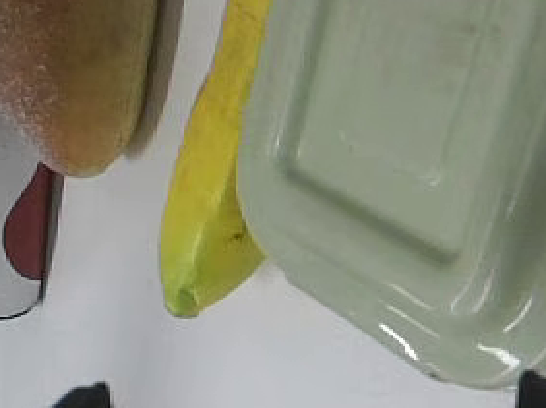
**Find the distance between the point at (492, 399) and the camera.**
Around 24.2 centimeters.

**Find the distance between the point at (198, 407) and the camera.**
Around 34.0 centimeters.

**Find the distance between the point at (376, 122) and the camera.**
Around 19.2 centimeters.

**Find the distance between the point at (448, 321) and the camera.**
Around 17.7 centimeters.

**Find the distance between the point at (64, 155) and the camera.**
Around 33.9 centimeters.

**Find the distance between the point at (368, 250) and the camera.**
Around 19.1 centimeters.

